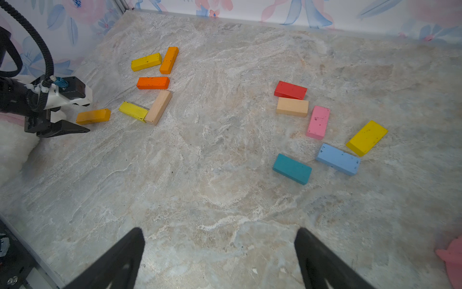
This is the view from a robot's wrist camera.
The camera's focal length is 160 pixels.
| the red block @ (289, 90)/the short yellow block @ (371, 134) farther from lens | The red block |
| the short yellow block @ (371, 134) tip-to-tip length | 67 mm |
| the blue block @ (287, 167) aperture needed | 32 mm |
